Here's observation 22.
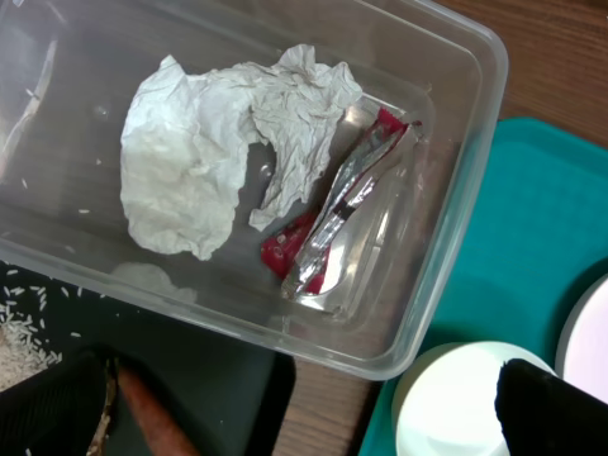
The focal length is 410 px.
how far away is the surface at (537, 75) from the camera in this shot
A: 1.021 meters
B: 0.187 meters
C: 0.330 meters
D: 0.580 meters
C: 0.330 meters
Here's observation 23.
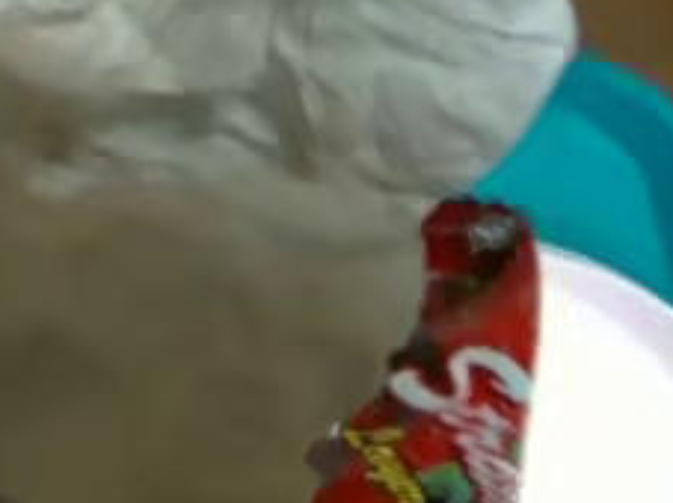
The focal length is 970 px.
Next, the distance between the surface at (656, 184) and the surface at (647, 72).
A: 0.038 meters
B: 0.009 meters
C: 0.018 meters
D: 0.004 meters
A: 0.038 meters
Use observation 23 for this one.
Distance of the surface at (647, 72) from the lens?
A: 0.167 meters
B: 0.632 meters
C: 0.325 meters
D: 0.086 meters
C: 0.325 meters
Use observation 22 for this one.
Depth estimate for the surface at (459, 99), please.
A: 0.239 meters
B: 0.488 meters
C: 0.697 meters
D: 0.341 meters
A: 0.239 meters
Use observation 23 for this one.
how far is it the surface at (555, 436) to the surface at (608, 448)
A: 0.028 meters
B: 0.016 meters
B: 0.016 meters
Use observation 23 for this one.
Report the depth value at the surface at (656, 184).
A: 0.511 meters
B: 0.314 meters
B: 0.314 meters
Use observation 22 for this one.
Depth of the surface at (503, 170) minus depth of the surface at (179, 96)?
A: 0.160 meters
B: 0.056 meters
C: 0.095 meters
B: 0.056 meters
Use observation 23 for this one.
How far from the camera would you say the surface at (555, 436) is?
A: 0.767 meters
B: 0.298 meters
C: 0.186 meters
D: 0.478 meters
B: 0.298 meters
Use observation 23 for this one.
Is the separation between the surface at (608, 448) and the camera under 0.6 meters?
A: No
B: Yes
B: Yes
